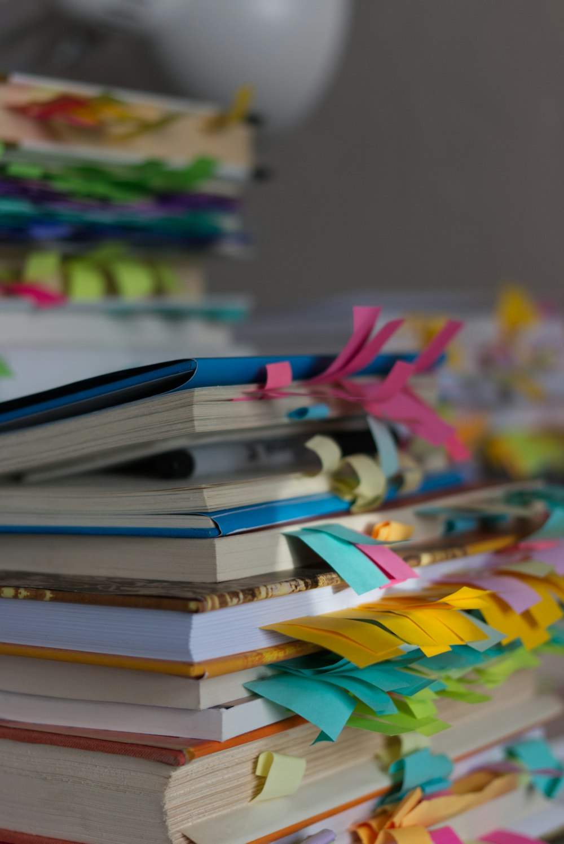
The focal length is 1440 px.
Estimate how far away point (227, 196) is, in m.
0.642
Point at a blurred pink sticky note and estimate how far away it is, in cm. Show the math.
Position in the image: (389, 563)
Edges: (357, 545), (418, 576)
Span in the image = √((418 − 357)² + (576 − 545)²) = 68 px
True span ≈ 2.1 cm
Distance from the camera = focal length × true span ÷ span in the image = 1440 × 2.1 ÷ 68 = 44.5 cm
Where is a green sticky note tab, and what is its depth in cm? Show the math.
Position in the image: (377, 726)
Edges: (348, 720), (409, 732)
Span in the image = √((409 − 348)² + (732 − 720)²) = 62 px
True span ≈ 1.9 cm
Distance from the camera = focal length × true span ÷ span in the image = 1440 × 1.9 ÷ 62 = 44.1 cm
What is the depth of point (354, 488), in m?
0.481
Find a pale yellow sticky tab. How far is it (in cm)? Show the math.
Position in the image: (278, 774)
Edges: (251, 801), (300, 756)
Span in the image = √((300 − 251)² + (801 − 756)²) = 67 px
True span ≈ 2.0 cm
Distance from the camera = focal length × true span ÷ span in the image = 1440 × 2.0 ÷ 67 = 43.0 cm
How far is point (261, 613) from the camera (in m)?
0.423
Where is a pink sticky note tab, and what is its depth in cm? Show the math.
Position in the image: (507, 591)
Edges: (458, 577), (540, 602)
Span in the image = √((540 − 458)² + (602 − 577)²) = 86 px
True span ≈ 2.8 cm
Distance from the camera = focal length × true span ÷ span in the image = 1440 × 2.8 ÷ 86 = 46.9 cm
